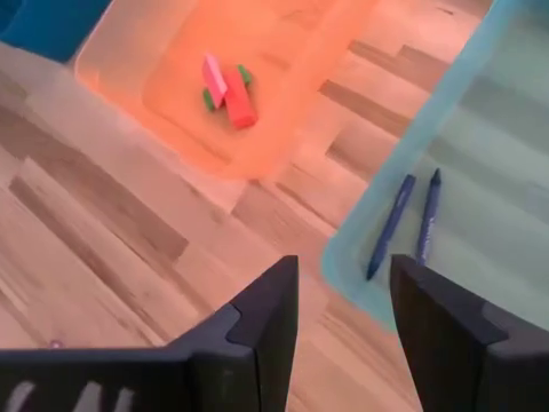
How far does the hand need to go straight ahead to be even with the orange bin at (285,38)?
27.8 cm from the fingertips.
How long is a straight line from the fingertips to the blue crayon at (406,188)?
19.5 cm from the fingertips.
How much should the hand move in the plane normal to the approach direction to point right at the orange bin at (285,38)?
Shift 3.8 cm left and 8.2 cm up.
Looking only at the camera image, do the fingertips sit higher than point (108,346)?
Yes.
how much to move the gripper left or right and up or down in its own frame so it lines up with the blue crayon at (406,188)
Move 6.2 cm right and 3.3 cm down.
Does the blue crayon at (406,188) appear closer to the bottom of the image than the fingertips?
No.
